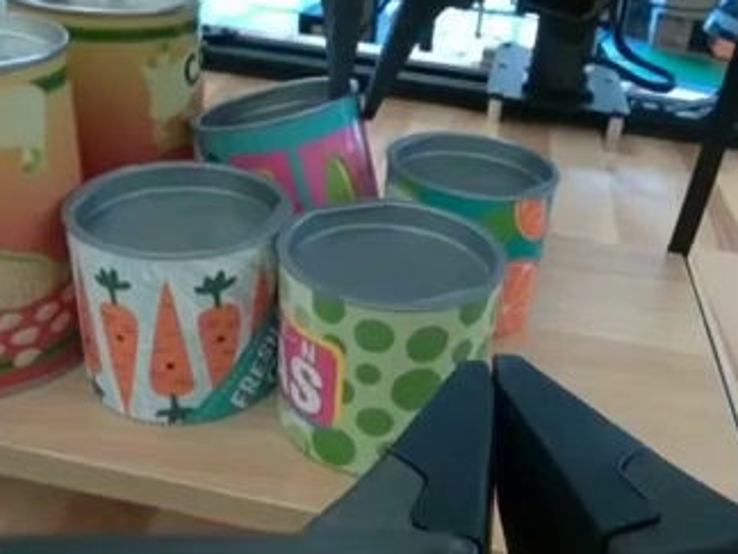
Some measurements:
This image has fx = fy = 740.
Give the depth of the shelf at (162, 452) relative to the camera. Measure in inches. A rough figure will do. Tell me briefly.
Looks like 9 in.
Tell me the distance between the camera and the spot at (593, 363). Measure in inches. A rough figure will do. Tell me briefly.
Around 11 in.
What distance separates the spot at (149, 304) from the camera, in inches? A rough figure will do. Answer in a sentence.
It's 8 in away.
